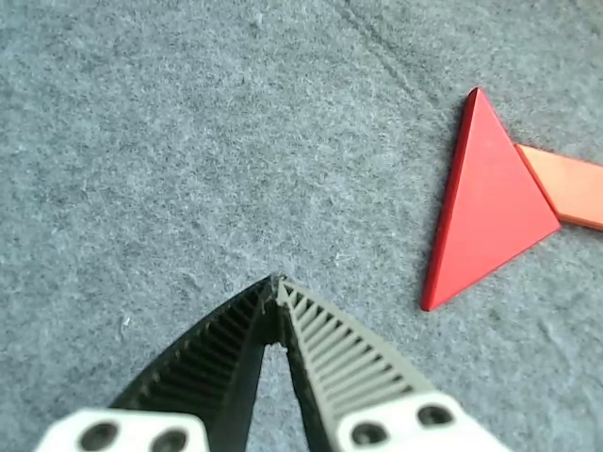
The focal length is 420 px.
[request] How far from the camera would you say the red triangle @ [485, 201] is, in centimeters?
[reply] 17.2 centimeters
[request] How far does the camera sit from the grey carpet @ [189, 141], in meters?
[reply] 0.171 meters
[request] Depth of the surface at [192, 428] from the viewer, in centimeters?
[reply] 7.1 centimeters
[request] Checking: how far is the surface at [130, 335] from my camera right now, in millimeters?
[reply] 159 millimeters
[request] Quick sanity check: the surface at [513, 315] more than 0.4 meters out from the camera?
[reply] no
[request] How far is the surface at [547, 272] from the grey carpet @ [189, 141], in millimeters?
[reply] 159 millimeters
